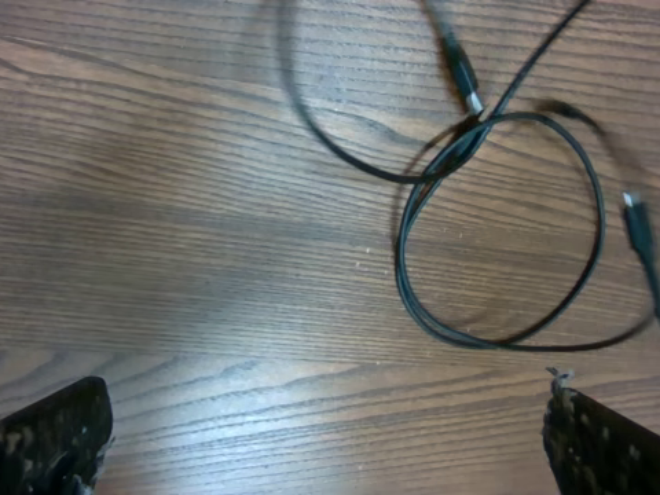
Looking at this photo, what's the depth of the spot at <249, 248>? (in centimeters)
Roughly 26.6 cm
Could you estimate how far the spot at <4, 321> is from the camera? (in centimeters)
Roughly 24.5 cm
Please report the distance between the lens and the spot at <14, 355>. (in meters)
Roughly 0.250 m
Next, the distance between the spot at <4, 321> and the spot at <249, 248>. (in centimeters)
Roughly 13.9 cm
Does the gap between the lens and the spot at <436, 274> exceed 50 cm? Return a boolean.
False
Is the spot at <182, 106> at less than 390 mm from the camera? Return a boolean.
True
